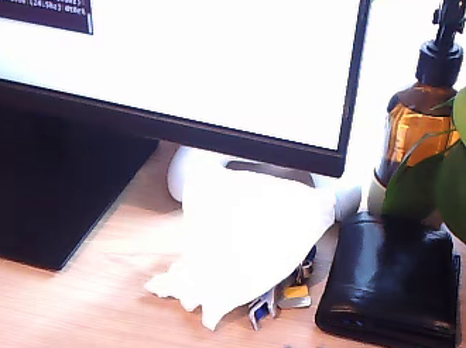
Would the black wallet-like pouch at <390, 296> make it through a 8 in-wide passage?
[A] No
[B] Yes
[B]

Find the distance between the black wallet-like pouch at <390, 296> and the black monitor stand at <20, 195>.
[A] 6 in
[B] 2 in
[C] 3 in
[D] 12 in
[D]

